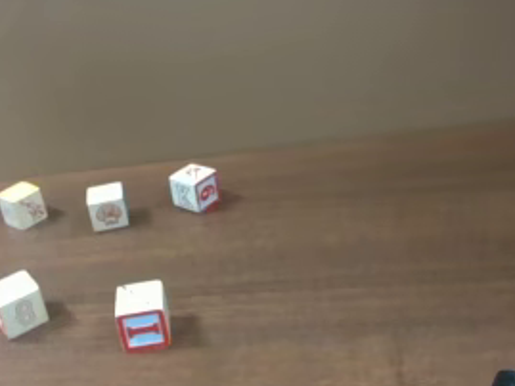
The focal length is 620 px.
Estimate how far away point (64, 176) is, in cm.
64.4
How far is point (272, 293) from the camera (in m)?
0.416
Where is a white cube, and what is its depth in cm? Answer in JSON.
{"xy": [14, 295], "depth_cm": 41.0}
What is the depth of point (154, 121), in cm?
63.0
